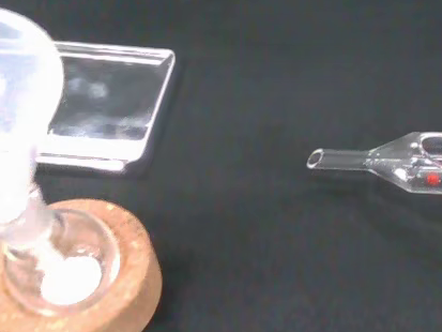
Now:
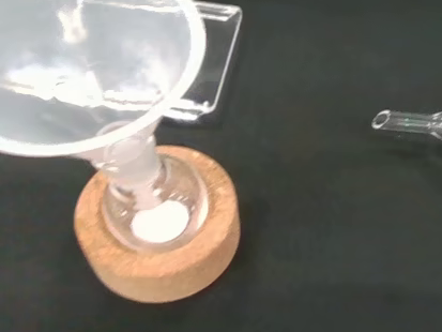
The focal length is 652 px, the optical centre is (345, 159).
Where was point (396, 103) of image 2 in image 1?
[334, 140]
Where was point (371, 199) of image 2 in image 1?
[306, 244]
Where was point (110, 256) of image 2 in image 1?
[11, 321]
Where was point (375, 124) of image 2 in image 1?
[309, 164]
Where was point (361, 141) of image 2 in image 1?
[295, 183]
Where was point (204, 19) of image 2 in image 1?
[135, 64]
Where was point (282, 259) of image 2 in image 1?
[206, 314]
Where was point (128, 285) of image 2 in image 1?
out of view
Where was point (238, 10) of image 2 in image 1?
[170, 53]
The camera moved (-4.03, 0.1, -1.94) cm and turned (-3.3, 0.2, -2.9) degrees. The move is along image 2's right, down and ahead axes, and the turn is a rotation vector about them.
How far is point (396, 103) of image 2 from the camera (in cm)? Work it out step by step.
Match in image 1: (334, 140)
Lens distortion: small
With the camera's turn undone = (334, 140) rotated by (3.3, -0.2, 2.9) degrees = (334, 102)
Disparity in x = 334 - 396 = -62 px
Pixels from centre = 334 - 345 = -11 px
Depth = (focal length × move right - pixels from centre × move ahead) / disparity = (652 × (-4.03) - (-11) × (-1.94)) / (-62) = (-2627.56 - 21.34) / (-62) = -2648.9 / (-62) = 42.7 cm
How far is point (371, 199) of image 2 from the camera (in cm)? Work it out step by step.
Match in image 1: (306, 244)
Lens distortion: small
With the camera's turn undone = (306, 244) rotated by (3.3, -0.2, 2.9) degrees = (301, 204)
Disparity in x = 301 - 371 = -70 px
Pixels from centre = 301 - 345 = -44 px
Depth = (focal length × move right - pixels from centre × move ahead) / disparity = (652 × (-4.03) - (-44) × (-1.94)) / (-70) = (-2627.56 - 85.36) / (-70) = -2712.92 / (-70) = 38.8 cm
